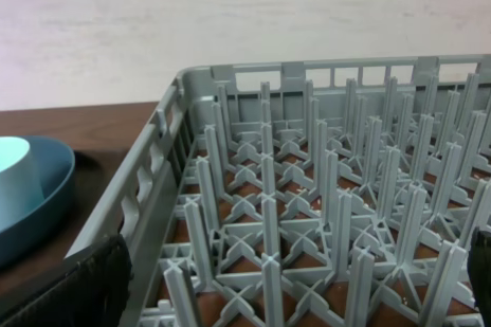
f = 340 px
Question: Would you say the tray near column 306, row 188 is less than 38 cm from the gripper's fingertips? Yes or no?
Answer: yes

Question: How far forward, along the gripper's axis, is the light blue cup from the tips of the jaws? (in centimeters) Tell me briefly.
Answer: About 16.0 cm.

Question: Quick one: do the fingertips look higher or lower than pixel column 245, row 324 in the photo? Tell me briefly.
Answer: The fingertips are higher in the photo.

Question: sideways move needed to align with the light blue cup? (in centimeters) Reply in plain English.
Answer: 23.9 cm to the left to line up with the light blue cup.

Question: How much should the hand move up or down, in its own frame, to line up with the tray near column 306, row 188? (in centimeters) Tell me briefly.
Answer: Move the gripper 12.9 cm down.

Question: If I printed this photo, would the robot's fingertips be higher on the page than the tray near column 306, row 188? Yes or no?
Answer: No.

